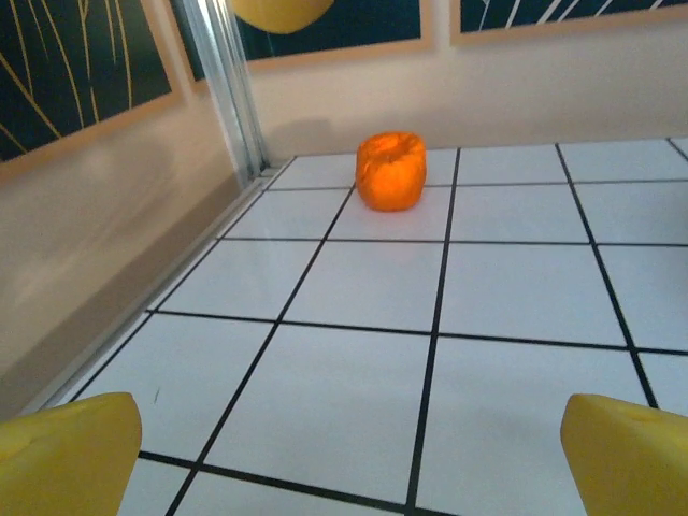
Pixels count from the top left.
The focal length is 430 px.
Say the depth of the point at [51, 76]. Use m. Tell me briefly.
Estimated at 0.329 meters.

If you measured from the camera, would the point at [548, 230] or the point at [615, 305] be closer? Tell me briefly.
The point at [615, 305] is nearer the lens.

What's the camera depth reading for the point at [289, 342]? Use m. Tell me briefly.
The point at [289, 342] sits about 0.259 meters away.

